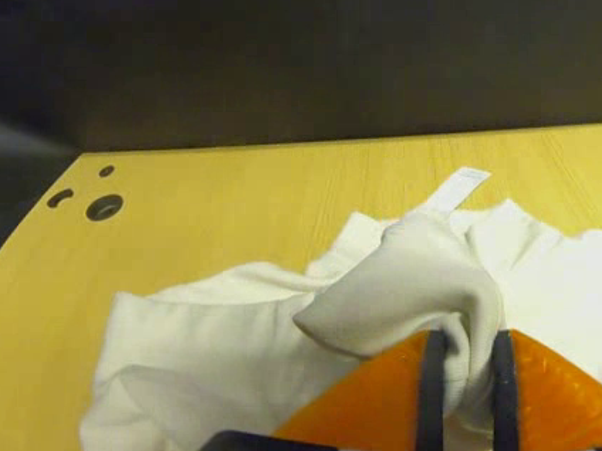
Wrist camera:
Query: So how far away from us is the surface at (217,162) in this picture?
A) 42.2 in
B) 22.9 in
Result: B)
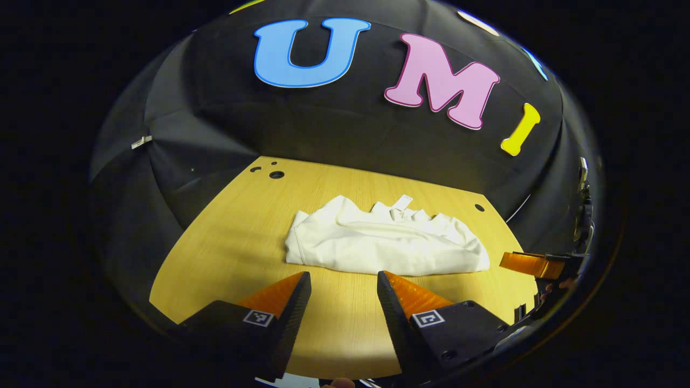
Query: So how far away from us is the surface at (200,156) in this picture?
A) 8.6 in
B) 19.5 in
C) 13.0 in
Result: B)
